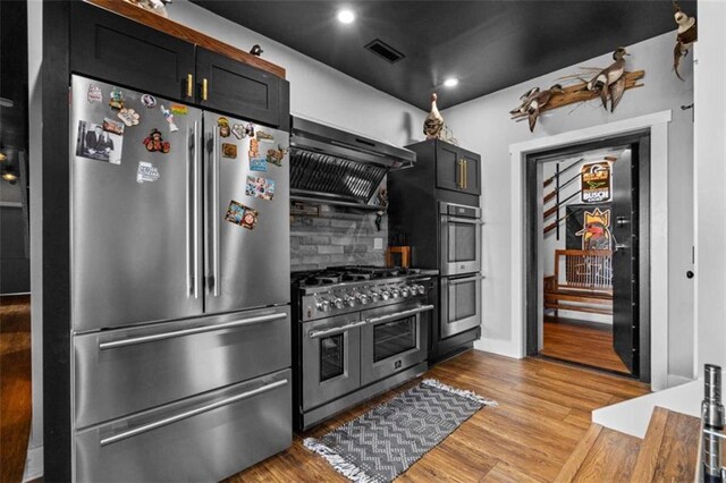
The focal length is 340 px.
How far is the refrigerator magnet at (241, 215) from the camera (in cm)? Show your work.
Opposite edges: (227, 209), (257, 221)
True span ≈ 16.8 cm
Apparent span = √((257 - 227)² + (221 - 209)²) = 32 px
Depth = focal length × true span / apparent span = 340 × 16.8 / 32 = 178.5 cm
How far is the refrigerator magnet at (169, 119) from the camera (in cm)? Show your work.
Opposite edges: (162, 104), (174, 131)
True span ≈ 13.6 cm
Apparent span = √((174 - 162)² + (131 - 104)²) = 30 px
Depth = focal length × true span / apparent span = 340 × 13.6 / 30 = 154.1 cm
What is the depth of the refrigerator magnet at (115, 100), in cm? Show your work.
Opposite edges: (116, 88), (116, 110)
True span ≈ 8.8 cm
Apparent span = 110 - 88 = 22 px
Depth = focal length × true span / apparent span = 340 × 8.8 / 22 = 136.0 cm
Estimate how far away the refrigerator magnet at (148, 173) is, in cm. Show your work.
Opposite edges: (136, 174), (160, 174)
True span ≈ 10.3 cm
Apparent span = 160 - 136 = 24 px
Depth = focal length × true span / apparent span = 340 × 10.3 / 24 = 145.9 cm
